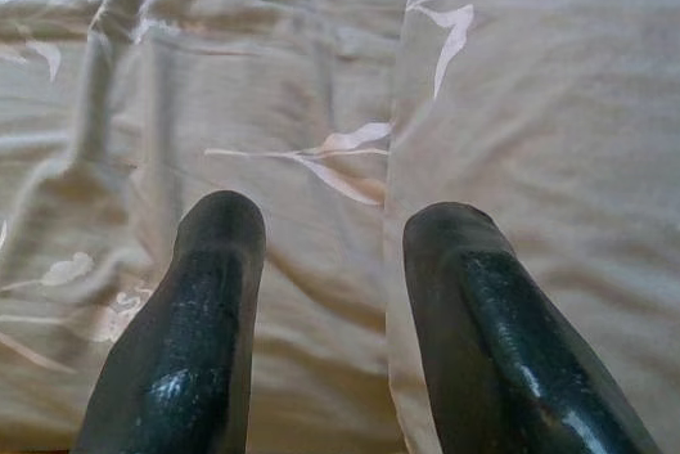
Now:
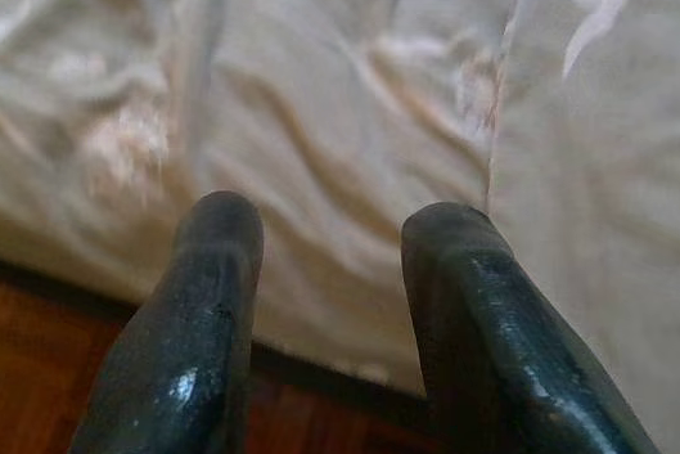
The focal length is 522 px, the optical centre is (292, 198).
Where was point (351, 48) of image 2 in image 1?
[304, 155]
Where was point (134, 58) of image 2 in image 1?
[113, 243]
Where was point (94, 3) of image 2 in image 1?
[61, 204]
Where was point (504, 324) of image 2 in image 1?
on the gripper
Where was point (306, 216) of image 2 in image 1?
[315, 335]
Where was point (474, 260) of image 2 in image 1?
on the gripper
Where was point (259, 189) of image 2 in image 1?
[263, 326]
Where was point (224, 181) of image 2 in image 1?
hidden
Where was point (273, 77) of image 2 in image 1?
hidden
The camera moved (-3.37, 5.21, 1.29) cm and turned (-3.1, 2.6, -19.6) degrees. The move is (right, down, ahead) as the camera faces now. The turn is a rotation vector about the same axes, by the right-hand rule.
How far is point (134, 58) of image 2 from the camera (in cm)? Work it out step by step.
Match in image 1: (113, 243)
Lens distortion: small
With the camera's turn undone = (113, 243) rotated by (3.1, -2.6, 19.6) degrees = (87, 148)
Shift in y = 148 − 58 = 90 px
Pixels from centre = 148 − 198 = -50 px
Depth = (focal length × move down − pixels from centre × move ahead) ÷ shift = (522 × 5.21 − (-50) × 1.29) ÷ 90 = (2719.62 − (-64.5)) ÷ 90 = 2784.12 ÷ 90 = 30.9 cm
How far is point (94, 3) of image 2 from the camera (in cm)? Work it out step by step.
Match in image 1: (61, 204)
Lens distortion: small
With the camera's turn undone = (61, 204) rotated by (3.1, -2.6, 19.6) degrees = (48, 92)
Shift in y = 92 − 3 = 89 px
Pixels from centre = 92 − 198 = -106 px
Depth = (focal length × move down − pixels from centre × move ahead) ÷ shift = (522 × 5.21 − (-106) × 1.29) ÷ 89 = (2719.62 − (-136.74)) ÷ 89 = 2856.36 ÷ 89 = 32.1 cm
